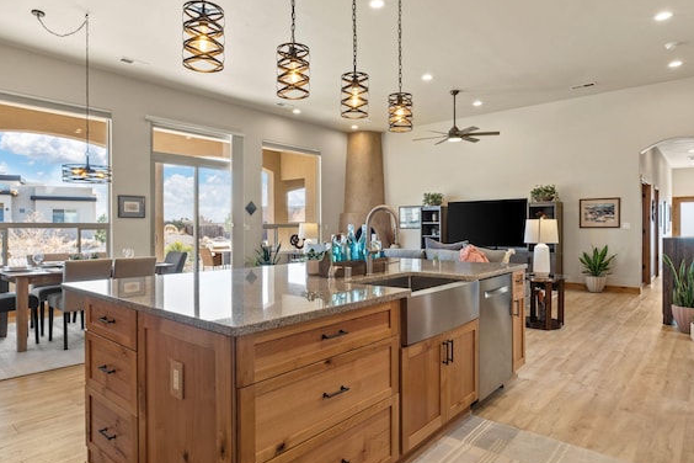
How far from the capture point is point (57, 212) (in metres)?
5.91

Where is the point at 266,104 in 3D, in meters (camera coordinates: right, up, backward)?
(-1.53, 2.40, -8.06)

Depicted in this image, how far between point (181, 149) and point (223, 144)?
0.91 meters

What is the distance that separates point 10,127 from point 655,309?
30.1 ft

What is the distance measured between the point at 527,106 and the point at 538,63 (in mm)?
2456

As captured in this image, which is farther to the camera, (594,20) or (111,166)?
(111,166)

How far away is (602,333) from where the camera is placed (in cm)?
488

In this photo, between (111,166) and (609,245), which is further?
(609,245)

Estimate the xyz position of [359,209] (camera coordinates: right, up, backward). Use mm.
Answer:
(293, 504, -10077)

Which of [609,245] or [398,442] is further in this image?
[609,245]

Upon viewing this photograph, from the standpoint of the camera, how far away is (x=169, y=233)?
7187 mm

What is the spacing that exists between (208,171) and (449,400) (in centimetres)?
654

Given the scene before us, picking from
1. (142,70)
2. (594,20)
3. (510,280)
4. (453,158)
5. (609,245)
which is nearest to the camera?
(510,280)

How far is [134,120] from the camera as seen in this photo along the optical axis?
6.54m

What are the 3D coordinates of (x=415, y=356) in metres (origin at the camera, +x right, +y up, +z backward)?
(0.33, -0.61, -2.11)

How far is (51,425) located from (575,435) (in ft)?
10.1

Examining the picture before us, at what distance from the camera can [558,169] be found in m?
8.33

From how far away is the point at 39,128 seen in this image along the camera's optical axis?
582 cm

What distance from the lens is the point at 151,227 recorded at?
679cm

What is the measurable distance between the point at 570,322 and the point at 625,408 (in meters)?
2.71

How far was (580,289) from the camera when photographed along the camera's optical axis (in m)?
8.11

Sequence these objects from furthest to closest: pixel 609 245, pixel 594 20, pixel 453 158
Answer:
1. pixel 453 158
2. pixel 609 245
3. pixel 594 20

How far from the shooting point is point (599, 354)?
4.08 m
